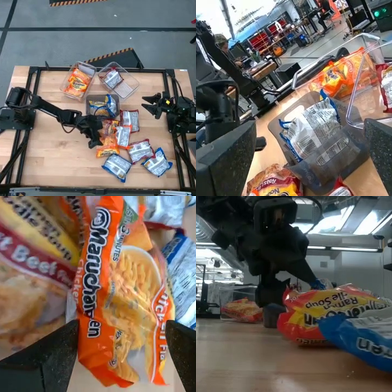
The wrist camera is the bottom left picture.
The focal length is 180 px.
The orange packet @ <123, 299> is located 2cm from the end effector's fingertips.
